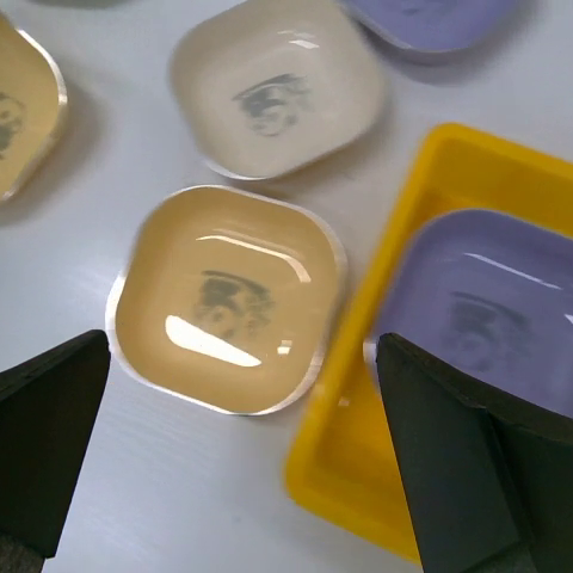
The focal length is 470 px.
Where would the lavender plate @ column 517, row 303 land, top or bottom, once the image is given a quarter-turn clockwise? Bottom.
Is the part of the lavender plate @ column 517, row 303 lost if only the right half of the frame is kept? No.
